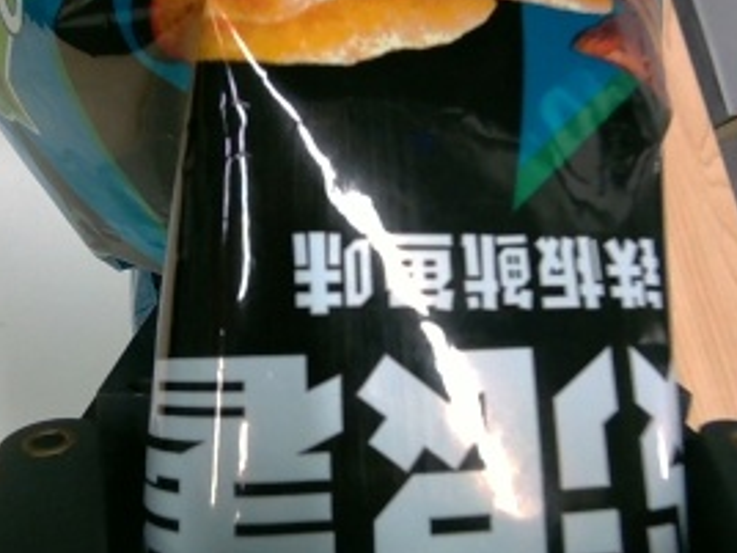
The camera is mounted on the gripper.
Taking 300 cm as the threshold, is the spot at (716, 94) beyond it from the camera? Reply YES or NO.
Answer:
NO.
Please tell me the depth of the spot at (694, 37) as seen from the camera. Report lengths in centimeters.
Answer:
Depth: 135.5 cm.
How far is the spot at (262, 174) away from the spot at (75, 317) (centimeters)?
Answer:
Roughly 19.4 cm.
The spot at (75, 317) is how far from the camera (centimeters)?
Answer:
Roughly 22.0 cm.
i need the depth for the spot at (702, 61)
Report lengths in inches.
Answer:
About 53.1 in from the camera.
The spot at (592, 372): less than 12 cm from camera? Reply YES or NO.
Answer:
YES.
